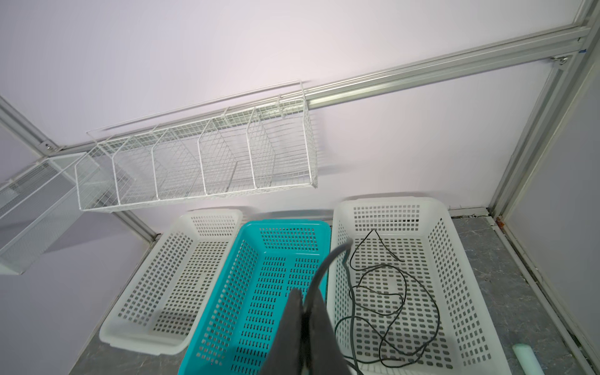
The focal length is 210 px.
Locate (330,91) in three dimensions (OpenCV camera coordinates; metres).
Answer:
(0.054, -0.166, 0.418)

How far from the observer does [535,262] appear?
498mm

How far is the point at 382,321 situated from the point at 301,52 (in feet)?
1.79

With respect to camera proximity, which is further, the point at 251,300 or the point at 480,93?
the point at 251,300

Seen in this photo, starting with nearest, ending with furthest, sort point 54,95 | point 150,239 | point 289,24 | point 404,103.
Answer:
point 289,24 < point 404,103 < point 54,95 < point 150,239

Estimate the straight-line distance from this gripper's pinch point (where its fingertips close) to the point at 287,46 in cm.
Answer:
41.6

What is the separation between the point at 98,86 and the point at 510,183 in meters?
0.99

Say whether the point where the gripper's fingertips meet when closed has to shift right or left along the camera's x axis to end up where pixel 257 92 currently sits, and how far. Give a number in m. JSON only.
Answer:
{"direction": "left", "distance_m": 0.098}

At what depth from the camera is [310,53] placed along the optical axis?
0.40 m

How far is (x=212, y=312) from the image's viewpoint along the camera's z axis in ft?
1.52

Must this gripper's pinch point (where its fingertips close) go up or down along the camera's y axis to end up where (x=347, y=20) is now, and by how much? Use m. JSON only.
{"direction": "up", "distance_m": 0.307}

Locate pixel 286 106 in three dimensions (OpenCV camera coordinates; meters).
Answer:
(-0.036, -0.145, 0.442)

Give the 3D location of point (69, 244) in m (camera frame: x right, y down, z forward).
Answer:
(-0.695, 0.180, 0.625)

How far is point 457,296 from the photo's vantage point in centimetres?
40.7

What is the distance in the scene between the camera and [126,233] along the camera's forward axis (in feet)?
2.56

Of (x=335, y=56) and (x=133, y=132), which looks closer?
(x=335, y=56)

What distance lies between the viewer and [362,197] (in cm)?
63.0

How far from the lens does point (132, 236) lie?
797mm

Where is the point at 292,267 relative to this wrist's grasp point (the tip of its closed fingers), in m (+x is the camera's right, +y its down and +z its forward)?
(-0.028, 0.179, 0.495)

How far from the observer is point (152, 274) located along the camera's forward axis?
0.61 m

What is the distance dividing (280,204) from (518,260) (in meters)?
0.61

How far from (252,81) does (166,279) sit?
60.1 centimetres

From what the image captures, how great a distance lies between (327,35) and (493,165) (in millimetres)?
491

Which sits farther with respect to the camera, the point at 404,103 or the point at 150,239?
the point at 150,239

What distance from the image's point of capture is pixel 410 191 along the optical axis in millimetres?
596

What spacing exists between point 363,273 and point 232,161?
0.43 meters

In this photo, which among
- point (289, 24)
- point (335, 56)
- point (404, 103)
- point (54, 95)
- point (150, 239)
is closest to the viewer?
point (289, 24)
